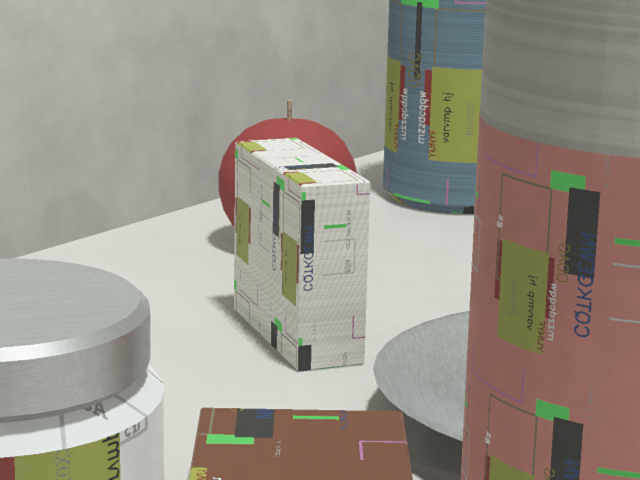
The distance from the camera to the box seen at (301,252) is 639 mm.
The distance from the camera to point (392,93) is 910 mm.
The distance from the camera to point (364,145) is 1398 mm.
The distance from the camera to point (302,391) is 632 mm.
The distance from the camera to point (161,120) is 1170 mm.
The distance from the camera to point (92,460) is 307 mm.
